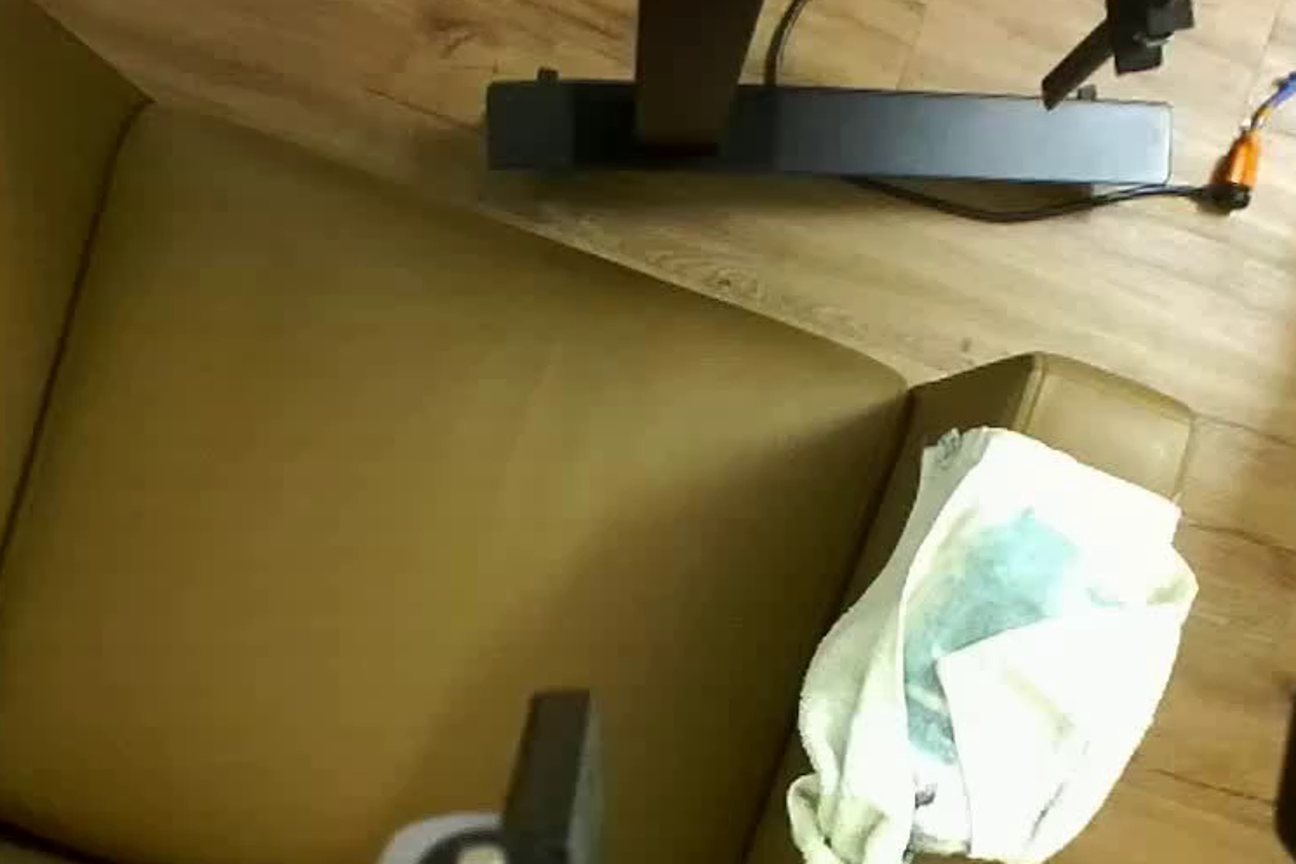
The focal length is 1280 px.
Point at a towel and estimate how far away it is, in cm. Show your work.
Location: (1051, 685)
Opposite edges: (838, 619), (1128, 763)
Apparent size = √((1128 - 838)² + (763 - 619)²) = 324 px
Actual size ≈ 17.1 cm
Distance = focal length · actual size / apparent size = 1280 · 17.1 / 324 = 67.6 cm
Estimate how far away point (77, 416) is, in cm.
84.4
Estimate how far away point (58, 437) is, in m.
0.845
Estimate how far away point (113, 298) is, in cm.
83.8
